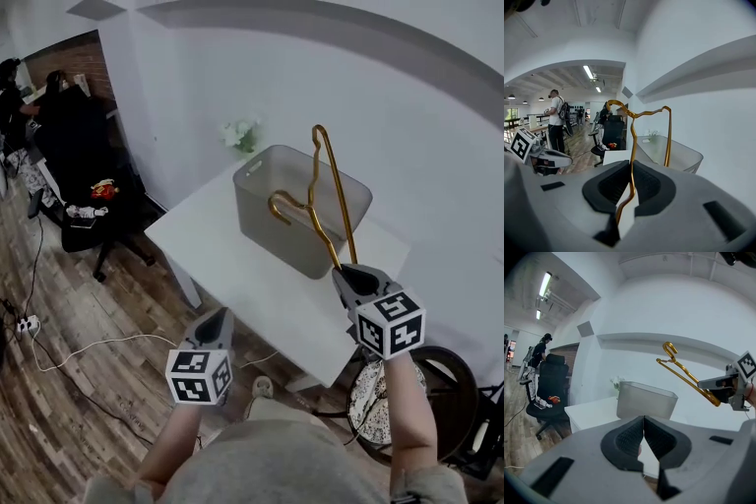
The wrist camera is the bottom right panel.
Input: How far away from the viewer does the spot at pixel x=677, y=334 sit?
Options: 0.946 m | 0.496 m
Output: 0.496 m
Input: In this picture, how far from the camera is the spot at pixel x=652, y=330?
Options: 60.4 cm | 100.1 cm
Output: 60.4 cm
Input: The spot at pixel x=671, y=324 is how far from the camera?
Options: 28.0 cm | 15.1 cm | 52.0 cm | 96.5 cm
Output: 52.0 cm
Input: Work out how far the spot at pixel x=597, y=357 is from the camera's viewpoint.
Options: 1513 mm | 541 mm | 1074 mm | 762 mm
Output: 1074 mm
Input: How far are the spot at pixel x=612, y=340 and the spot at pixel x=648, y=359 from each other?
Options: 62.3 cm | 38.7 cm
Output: 62.3 cm
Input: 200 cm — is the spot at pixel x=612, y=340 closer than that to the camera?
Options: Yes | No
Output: Yes
